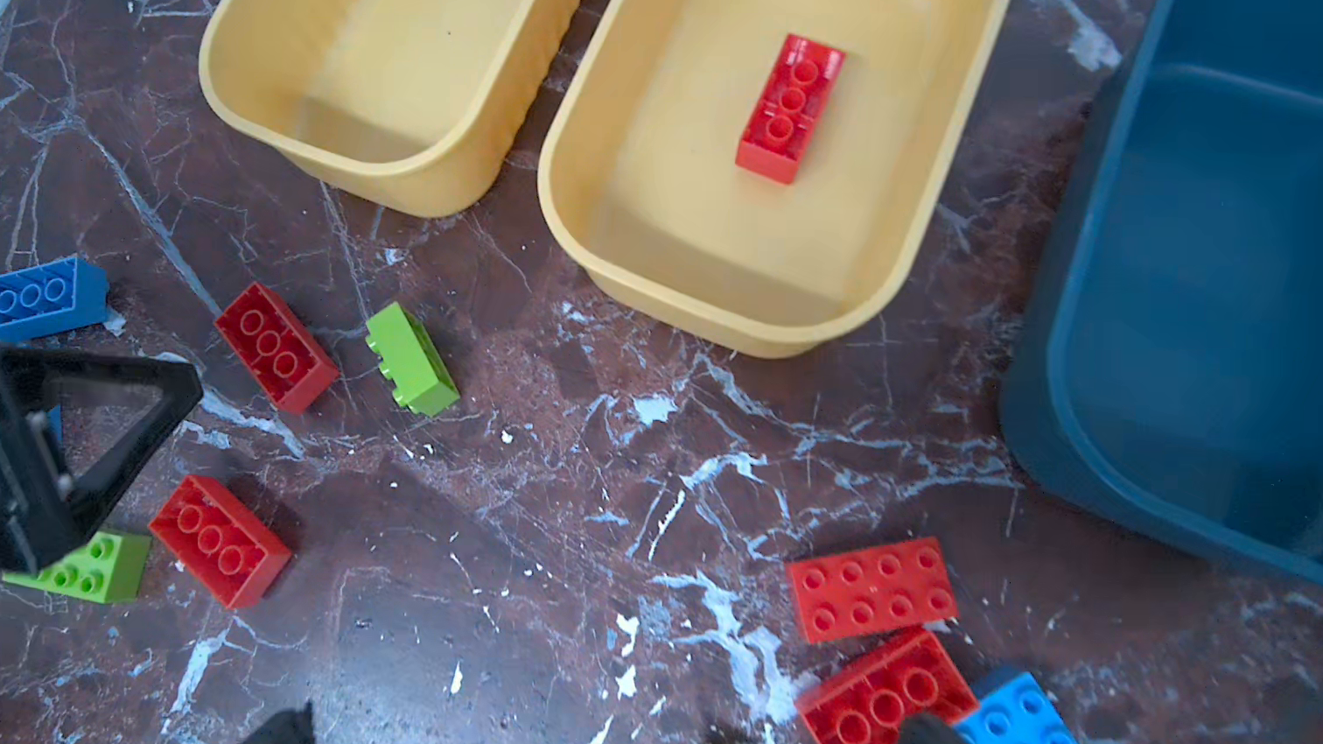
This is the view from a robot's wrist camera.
Q: Relative to the photo, should the red lego at (x=218, y=538) be pushed down or up so it arrives at the blue brick at (x=37, y=301)?
(a) up (b) down
A: a
Q: To place the blue brick at (x=37, y=301) at the horizontal centre of the image, should we move it left or right?
(a) right (b) left
A: a
